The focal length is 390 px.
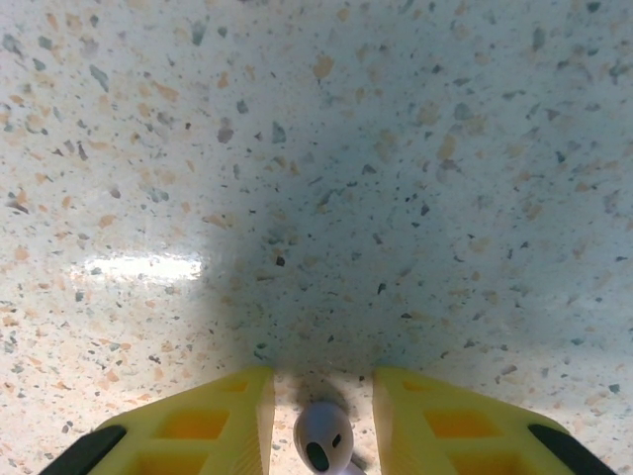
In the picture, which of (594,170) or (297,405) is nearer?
(594,170)

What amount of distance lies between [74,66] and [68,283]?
0.146ft

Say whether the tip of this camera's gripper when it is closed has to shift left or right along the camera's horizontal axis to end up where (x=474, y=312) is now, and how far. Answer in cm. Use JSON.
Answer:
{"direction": "right", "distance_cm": 3.2}

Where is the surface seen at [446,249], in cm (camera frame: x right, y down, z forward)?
(2.6, 0.2, 7.8)

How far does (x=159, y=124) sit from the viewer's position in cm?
7.0

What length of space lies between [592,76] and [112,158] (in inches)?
3.41

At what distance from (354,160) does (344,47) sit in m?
0.02

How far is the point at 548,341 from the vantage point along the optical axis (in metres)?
0.09

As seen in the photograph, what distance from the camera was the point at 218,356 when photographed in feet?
0.29

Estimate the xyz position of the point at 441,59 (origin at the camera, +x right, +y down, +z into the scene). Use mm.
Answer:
(21, -30, 65)

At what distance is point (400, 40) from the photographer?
2.50 inches

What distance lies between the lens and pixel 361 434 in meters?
0.10

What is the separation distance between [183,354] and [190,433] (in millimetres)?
21

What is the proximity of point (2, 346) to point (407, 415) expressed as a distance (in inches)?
3.69

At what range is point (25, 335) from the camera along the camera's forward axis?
0.09 m

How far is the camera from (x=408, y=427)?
6.4 cm

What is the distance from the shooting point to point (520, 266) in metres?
0.08

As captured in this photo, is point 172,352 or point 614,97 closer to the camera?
point 614,97

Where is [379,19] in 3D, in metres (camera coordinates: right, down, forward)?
(0.010, -0.036, 0.063)

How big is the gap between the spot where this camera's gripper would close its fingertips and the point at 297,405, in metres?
0.009

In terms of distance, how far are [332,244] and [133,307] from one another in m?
0.05

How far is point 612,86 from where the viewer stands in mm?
65

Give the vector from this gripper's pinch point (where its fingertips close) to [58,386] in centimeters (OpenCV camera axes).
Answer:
(-6.6, 0.1, 0.2)
